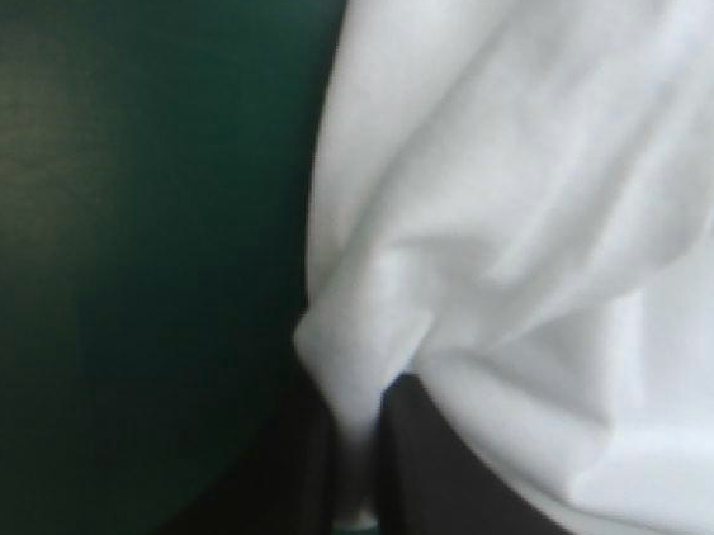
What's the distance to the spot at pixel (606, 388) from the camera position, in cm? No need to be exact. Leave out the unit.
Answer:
12
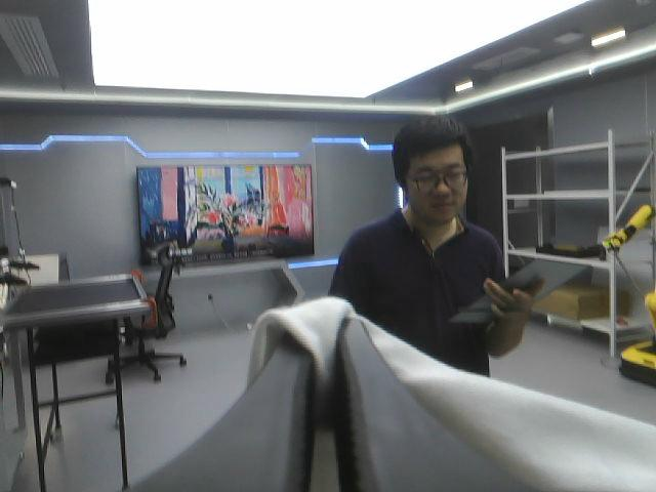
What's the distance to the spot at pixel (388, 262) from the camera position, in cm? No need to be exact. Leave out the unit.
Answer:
114
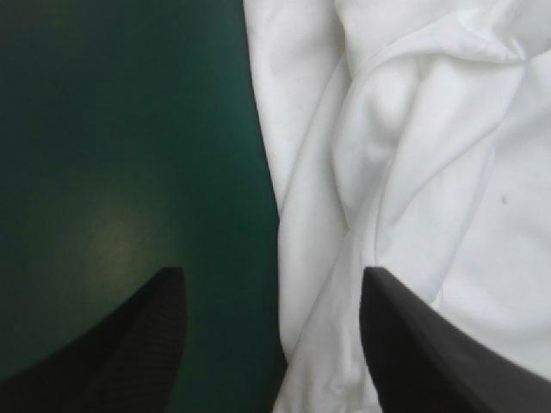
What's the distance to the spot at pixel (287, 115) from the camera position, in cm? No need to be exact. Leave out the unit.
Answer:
23
